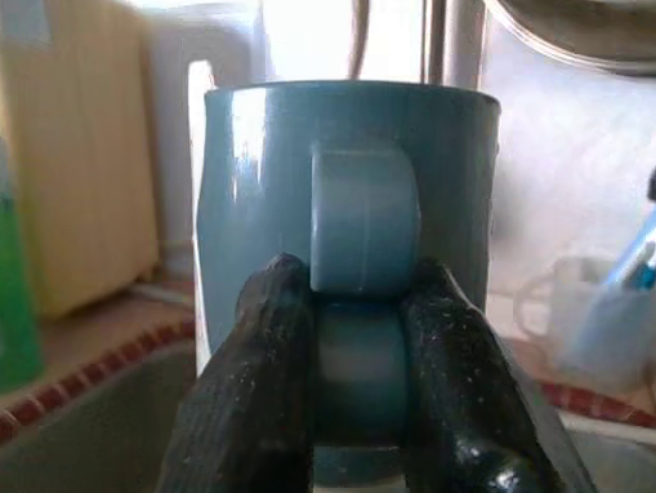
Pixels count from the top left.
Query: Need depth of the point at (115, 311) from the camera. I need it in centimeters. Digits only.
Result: 47.4
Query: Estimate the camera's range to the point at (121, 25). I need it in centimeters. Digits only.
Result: 46.2
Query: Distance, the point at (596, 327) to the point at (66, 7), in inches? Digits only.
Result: 18.1
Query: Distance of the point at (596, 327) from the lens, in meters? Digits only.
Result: 0.353
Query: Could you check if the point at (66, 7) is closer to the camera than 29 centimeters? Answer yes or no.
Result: No
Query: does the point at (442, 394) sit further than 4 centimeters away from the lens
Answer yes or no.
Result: Yes
